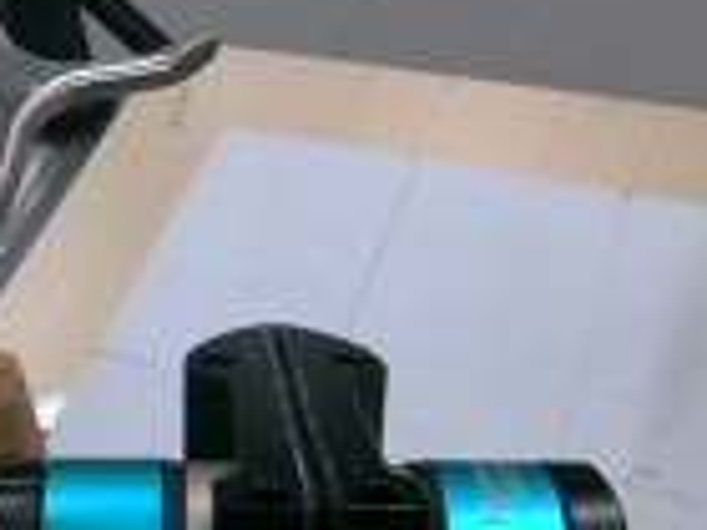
From the viewpoint of this photo, pixel (249, 63) is 0.803 metres away.
From the camera, pixel (669, 83) is more distant than pixel (618, 199) by 1.024 metres.
Relative to the camera, pixel (224, 259) sits at a depth of 0.649 metres.
The distance of pixel (618, 199) from pixel (563, 78) is about 1.078 metres.
The distance from the camera to pixel (563, 310) is 0.618 metres.
